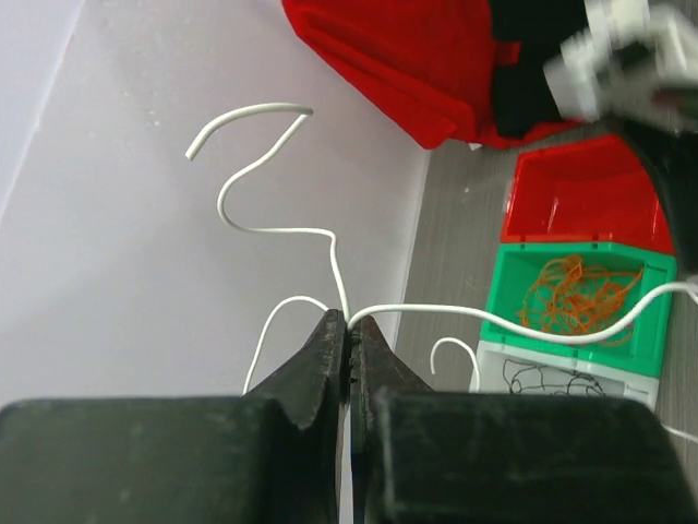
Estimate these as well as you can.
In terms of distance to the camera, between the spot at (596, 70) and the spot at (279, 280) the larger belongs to the spot at (279, 280).
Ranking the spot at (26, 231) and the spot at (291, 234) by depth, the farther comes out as the spot at (291, 234).
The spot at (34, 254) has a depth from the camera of 552 millimetres.
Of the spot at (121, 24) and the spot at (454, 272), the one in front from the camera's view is the spot at (121, 24).
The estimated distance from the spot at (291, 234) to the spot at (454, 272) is 262 millimetres.
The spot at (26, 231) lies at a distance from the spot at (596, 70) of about 595 millimetres.
